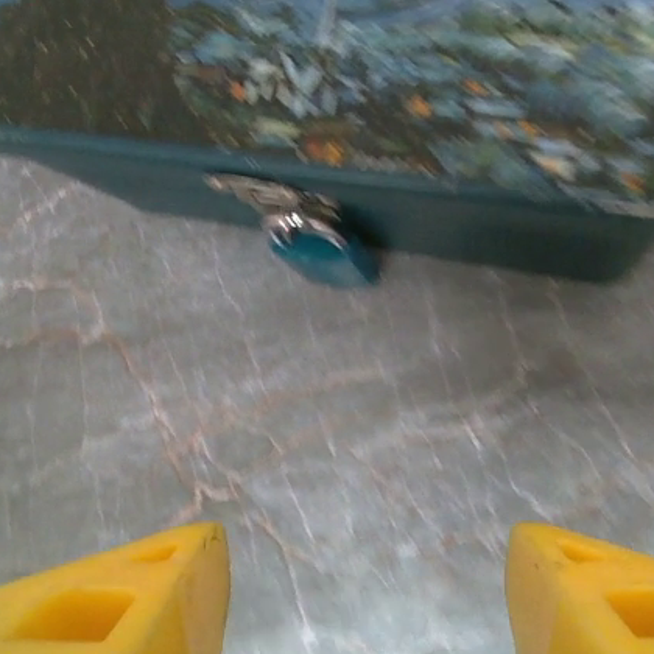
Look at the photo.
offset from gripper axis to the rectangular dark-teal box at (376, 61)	right by 0.1 in, then up by 2.6 in
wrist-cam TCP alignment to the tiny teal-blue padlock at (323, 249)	left by 0.5 in, then up by 0.8 in
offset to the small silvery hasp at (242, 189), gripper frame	left by 1.0 in, then up by 1.6 in, then forward by 2.3 in
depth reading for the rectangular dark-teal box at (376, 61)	4.3 in
